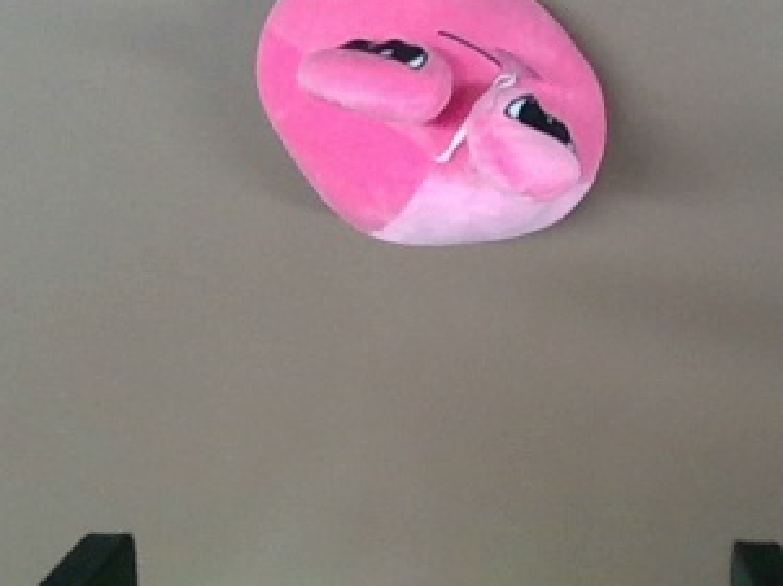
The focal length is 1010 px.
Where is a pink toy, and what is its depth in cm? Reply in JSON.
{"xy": [429, 97], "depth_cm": 41.3}
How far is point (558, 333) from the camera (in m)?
0.64
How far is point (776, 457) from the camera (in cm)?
65.3
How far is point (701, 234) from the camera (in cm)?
61.5
